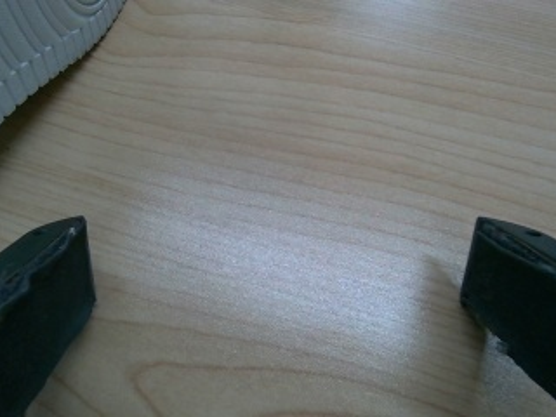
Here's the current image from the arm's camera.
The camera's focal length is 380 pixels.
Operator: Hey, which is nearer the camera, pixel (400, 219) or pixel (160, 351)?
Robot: Pixel (160, 351)
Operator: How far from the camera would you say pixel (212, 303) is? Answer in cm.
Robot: Approx. 9.7 cm
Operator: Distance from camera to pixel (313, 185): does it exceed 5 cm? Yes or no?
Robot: Yes
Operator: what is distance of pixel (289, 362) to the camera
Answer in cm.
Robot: Approx. 9.2 cm
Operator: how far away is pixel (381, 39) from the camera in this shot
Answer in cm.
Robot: Approx. 14.4 cm
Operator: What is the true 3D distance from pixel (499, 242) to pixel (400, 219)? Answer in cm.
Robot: Approx. 3.5 cm
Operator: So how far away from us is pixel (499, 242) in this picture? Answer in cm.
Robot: Approx. 7.8 cm
